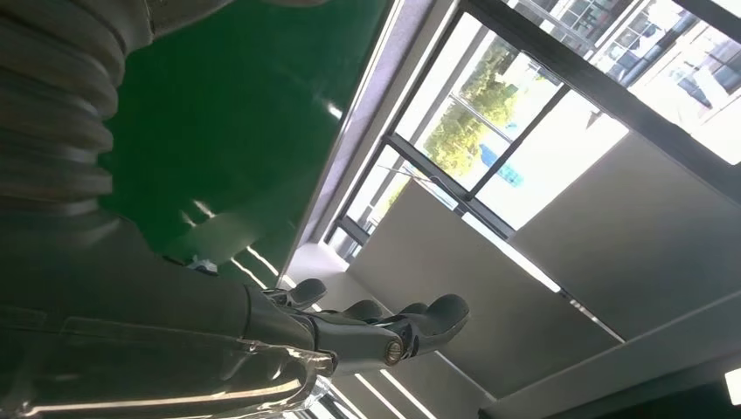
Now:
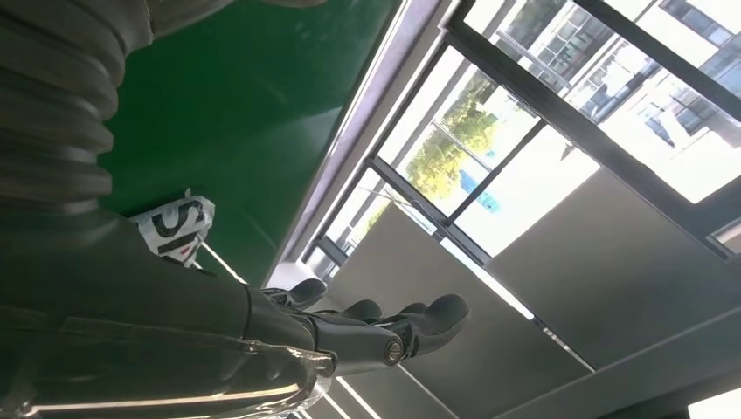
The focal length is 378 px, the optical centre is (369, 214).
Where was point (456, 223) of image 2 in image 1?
[478, 197]
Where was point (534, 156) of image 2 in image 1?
[557, 125]
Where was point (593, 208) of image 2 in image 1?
[621, 176]
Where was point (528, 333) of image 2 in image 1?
[554, 307]
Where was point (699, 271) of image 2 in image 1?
[738, 238]
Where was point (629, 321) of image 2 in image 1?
[661, 292]
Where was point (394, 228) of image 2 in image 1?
[415, 205]
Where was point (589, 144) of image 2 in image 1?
[618, 109]
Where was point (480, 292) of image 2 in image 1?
[503, 267]
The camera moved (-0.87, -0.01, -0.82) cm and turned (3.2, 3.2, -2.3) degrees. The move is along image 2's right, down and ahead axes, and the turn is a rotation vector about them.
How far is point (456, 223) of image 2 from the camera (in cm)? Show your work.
In image 1: (478, 197)
Lens distortion: small
With the camera's turn undone = (478, 197) rotated by (-3.2, -3.2, 2.3) degrees = (456, 222)
Disparity in y = 222 - 223 = -1 px, too small to triangulate
Estimated depth ≈ 309.8 cm
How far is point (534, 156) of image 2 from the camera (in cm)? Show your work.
In image 1: (557, 125)
Lens distortion: small
With the camera's turn undone = (557, 125) rotated by (-3.2, -3.2, 2.3) degrees = (532, 156)
Disparity in x = 532 - 534 = -2 px, too small to triangulate
Estimated depth ≈ 264.6 cm
